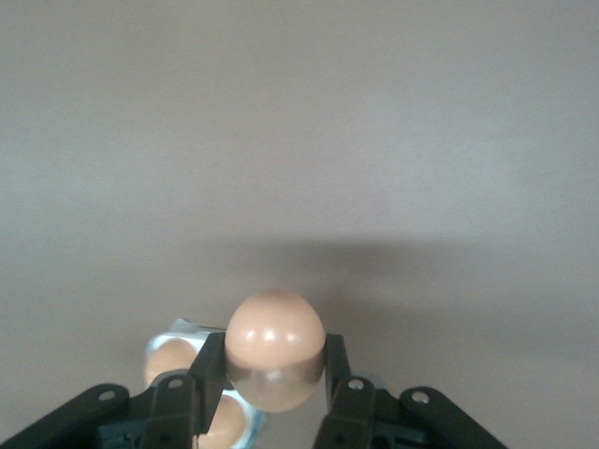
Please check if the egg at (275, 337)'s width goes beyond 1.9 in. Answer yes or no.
No.
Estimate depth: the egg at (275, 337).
Around 5 in.
